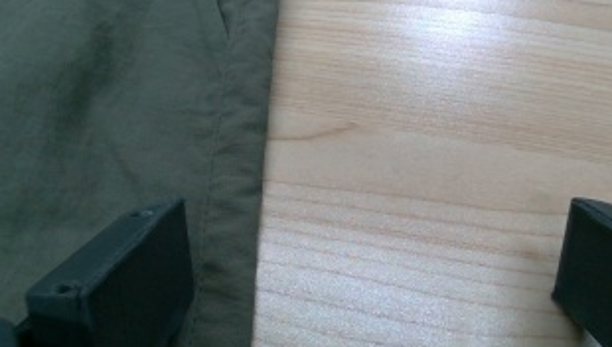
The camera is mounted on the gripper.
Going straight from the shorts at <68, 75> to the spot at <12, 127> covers 3.0 cm.
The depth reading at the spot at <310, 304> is 9.8 cm.
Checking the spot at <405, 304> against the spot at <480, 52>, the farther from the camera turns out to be the spot at <480, 52>.
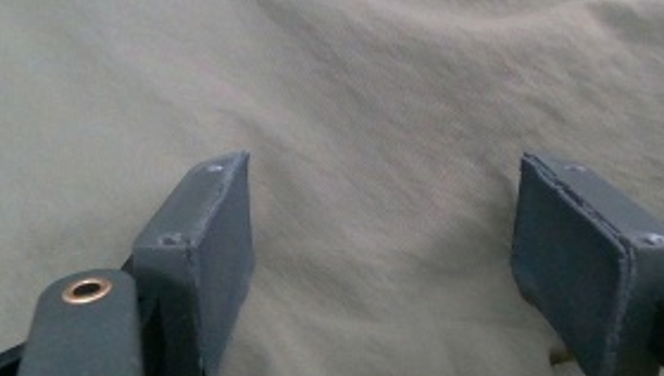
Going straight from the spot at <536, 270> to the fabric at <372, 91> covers 5.9 cm.
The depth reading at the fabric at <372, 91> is 12.9 cm.
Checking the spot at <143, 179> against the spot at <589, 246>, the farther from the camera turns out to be the spot at <143, 179>.
